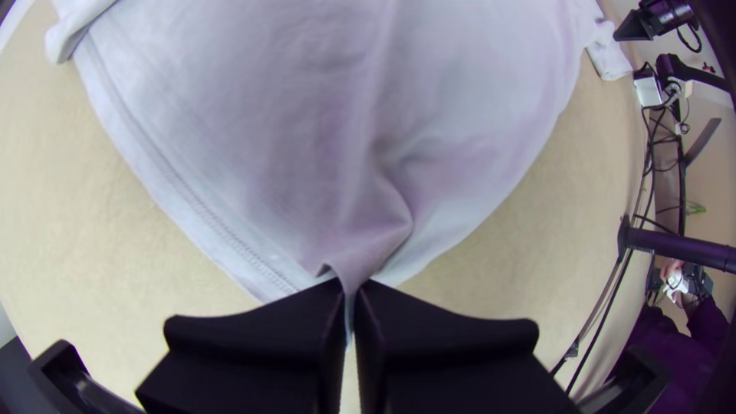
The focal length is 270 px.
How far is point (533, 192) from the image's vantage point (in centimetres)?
15.1

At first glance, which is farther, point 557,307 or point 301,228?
point 557,307

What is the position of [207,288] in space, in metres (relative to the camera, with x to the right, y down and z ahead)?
(-0.070, 0.039, 0.112)

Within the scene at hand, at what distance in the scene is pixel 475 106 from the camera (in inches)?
5.19

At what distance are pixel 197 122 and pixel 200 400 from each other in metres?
0.116

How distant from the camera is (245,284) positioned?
116mm

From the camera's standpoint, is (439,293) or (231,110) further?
(439,293)

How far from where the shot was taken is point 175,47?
97 mm

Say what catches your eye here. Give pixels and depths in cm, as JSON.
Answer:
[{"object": "hem", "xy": [229, 239], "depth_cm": 11.3}]

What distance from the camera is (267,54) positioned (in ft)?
0.359

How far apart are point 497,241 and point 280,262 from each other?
126mm

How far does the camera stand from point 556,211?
15.8 centimetres

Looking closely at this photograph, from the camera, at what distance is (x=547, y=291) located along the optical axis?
0.537ft

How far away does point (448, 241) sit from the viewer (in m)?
0.135

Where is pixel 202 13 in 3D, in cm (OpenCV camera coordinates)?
(-8.2, -10.9, 9.8)

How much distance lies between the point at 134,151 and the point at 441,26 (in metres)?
0.184

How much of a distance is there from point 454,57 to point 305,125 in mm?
96

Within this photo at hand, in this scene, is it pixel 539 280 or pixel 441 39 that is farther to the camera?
pixel 539 280
